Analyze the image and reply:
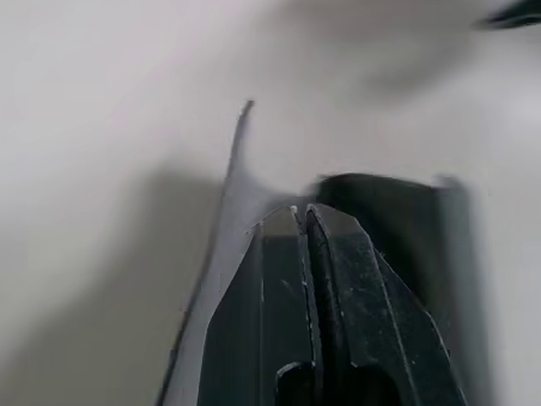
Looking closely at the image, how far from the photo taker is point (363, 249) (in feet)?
0.24

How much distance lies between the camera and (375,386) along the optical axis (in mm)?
59

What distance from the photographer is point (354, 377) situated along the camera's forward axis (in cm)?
5.8

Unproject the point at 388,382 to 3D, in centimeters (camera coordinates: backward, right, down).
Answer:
(-5.8, 1.4, 2.1)

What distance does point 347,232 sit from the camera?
0.256ft

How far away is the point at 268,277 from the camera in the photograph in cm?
6.9

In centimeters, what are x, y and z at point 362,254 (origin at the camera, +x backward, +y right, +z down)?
(-7.3, 1.4, 0.8)

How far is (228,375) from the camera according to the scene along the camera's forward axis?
0.194ft

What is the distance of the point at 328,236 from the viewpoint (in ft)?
0.25

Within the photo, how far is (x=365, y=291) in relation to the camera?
0.07 m

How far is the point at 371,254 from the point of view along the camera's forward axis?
7.4cm

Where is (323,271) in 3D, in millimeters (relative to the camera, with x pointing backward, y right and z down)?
(-71, 8, 10)
